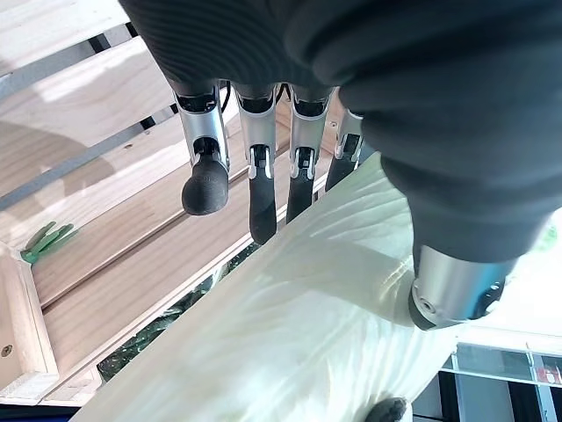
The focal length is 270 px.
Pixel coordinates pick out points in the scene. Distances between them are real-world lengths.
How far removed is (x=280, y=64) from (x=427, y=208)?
5.1 cm

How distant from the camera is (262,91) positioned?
0.375ft

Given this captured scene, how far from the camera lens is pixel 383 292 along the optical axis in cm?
11.0

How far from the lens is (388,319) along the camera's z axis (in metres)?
0.107

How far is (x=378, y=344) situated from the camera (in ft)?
0.344

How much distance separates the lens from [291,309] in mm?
108

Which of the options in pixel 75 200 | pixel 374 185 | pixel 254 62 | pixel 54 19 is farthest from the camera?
pixel 75 200

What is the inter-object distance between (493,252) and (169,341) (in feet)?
0.373

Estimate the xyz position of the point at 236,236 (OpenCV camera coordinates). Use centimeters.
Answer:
(-6.2, 1.1, 33.5)

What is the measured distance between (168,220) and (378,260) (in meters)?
0.305

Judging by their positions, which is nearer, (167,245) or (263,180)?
(263,180)

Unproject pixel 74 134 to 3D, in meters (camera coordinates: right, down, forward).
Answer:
(-0.199, -0.087, 0.257)

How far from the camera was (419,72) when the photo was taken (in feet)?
0.139

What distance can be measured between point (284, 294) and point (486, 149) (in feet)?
0.278

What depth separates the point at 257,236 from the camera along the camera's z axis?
177mm

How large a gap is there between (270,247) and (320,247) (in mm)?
22

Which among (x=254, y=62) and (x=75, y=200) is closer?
(x=254, y=62)

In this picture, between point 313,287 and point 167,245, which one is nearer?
point 313,287

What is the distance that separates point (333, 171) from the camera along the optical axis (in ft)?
0.518

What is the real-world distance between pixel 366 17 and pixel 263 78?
4.1 centimetres

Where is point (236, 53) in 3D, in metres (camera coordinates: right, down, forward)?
(-0.013, -0.043, 0.068)

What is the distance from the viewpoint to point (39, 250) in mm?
319

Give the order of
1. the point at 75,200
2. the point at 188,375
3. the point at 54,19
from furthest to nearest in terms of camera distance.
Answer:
the point at 75,200 > the point at 54,19 > the point at 188,375
